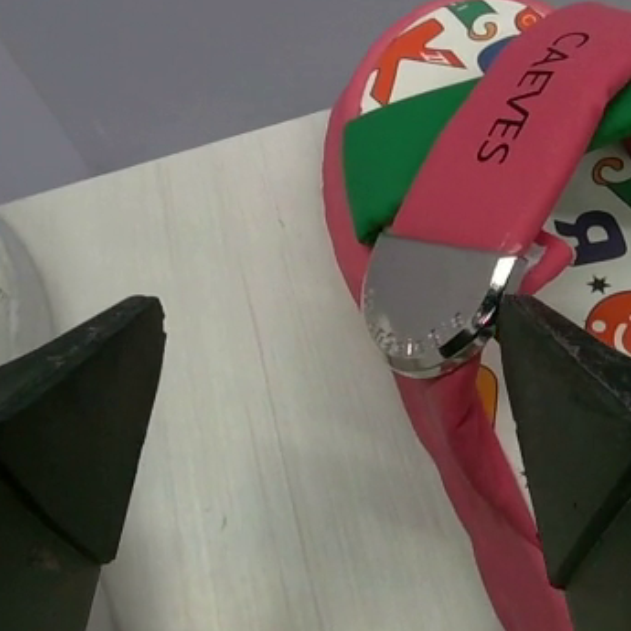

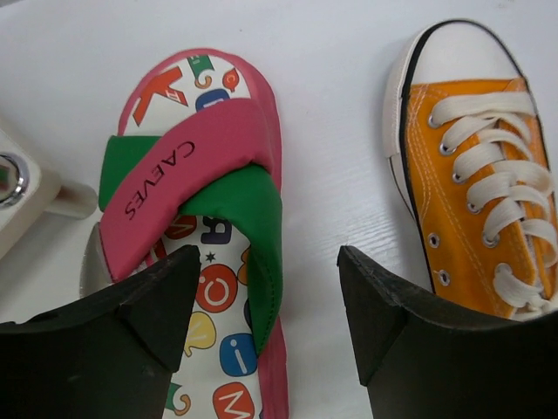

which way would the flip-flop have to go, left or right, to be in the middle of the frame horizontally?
right
